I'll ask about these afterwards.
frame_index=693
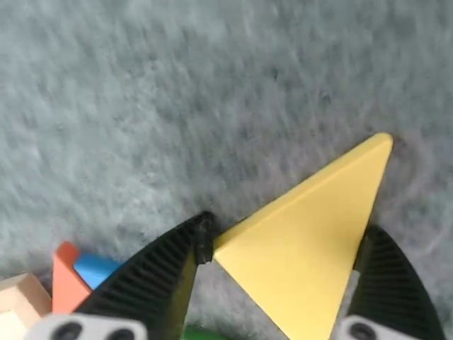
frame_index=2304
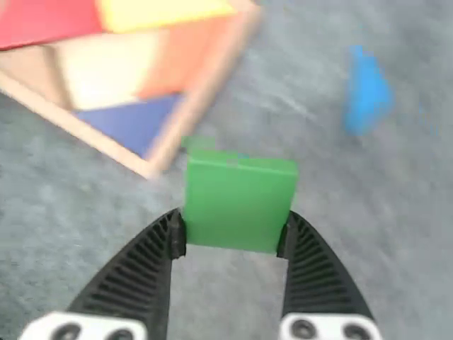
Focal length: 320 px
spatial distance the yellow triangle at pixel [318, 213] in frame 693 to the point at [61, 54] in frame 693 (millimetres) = 97
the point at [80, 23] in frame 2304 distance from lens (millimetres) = 174
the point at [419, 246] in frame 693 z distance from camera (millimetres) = 113
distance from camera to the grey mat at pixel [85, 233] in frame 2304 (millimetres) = 217
